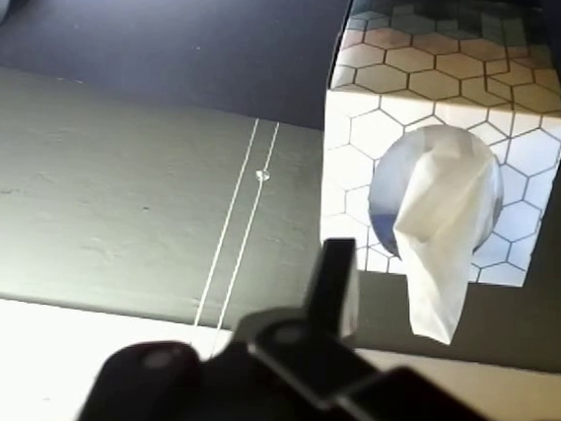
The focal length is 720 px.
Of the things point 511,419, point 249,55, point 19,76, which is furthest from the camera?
point 19,76

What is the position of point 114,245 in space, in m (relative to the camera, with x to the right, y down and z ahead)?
(-0.118, 0.025, 0.560)

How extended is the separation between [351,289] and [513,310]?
0.401 metres

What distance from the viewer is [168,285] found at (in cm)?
53.1

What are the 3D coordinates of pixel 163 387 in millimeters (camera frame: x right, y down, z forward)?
(-16, 25, 106)

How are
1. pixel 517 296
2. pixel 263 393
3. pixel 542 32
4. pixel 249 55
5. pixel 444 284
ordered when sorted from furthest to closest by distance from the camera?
1. pixel 517 296
2. pixel 249 55
3. pixel 542 32
4. pixel 444 284
5. pixel 263 393

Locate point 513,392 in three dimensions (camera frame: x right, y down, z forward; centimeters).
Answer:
(14.6, 11.5, 44.1)

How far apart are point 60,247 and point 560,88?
0.376 metres

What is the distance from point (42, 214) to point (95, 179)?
0.155 ft

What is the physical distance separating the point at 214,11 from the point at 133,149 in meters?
0.198

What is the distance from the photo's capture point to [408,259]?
0.316m

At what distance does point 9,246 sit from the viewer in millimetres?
560

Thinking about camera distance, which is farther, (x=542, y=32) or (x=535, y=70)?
(x=542, y=32)

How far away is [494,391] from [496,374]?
1.6 cm

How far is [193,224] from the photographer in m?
0.573

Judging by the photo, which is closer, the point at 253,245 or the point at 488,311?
the point at 488,311

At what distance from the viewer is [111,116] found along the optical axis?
64.6 centimetres

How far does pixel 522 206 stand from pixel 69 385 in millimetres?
260

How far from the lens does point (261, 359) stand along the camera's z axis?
0.371 ft

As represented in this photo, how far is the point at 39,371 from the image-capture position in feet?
1.417

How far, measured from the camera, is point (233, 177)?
59.8 cm

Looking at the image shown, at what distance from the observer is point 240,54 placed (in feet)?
1.549
